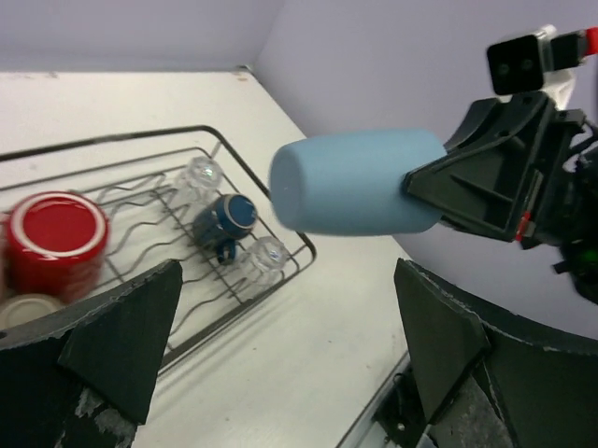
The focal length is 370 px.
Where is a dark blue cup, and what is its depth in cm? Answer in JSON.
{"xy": [229, 218], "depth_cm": 45.4}
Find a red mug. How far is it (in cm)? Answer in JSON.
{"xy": [57, 231], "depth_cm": 32.9}
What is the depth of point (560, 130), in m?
0.24
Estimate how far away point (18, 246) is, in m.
0.30
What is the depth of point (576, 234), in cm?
29.8
